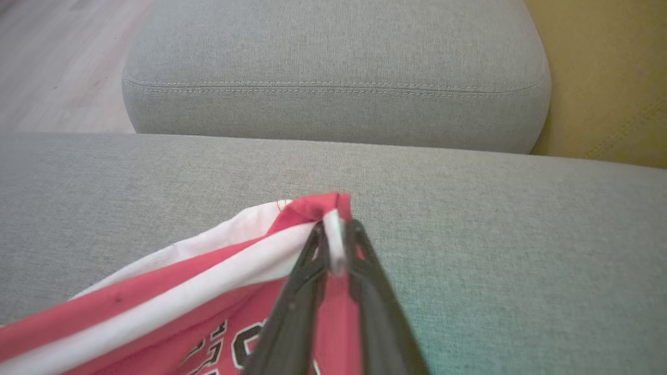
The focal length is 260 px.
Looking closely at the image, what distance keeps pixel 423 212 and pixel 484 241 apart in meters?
0.037

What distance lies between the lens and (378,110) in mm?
284

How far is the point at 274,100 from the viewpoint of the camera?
0.956 feet

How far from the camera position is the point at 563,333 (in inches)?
4.73

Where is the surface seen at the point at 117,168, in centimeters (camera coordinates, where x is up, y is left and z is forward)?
(3.1, 16.3, 18.9)

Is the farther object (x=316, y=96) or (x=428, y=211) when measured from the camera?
(x=316, y=96)

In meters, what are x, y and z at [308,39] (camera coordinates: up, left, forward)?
(0.187, 0.029, 0.281)

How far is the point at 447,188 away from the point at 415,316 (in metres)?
0.085

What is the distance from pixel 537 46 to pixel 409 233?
29.7 cm

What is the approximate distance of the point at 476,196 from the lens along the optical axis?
0.532ft

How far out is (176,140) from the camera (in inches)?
7.93

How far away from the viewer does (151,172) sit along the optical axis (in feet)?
0.605

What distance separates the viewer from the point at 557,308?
12.6 cm

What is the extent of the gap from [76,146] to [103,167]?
47 mm

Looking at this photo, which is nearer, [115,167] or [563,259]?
[563,259]

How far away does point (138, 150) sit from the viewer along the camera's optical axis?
19.8 cm

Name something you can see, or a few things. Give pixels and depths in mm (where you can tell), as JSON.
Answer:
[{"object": "garment", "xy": [307, 206]}, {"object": "wooden floor", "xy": [62, 63], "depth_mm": 927}]

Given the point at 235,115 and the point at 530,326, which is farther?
the point at 235,115
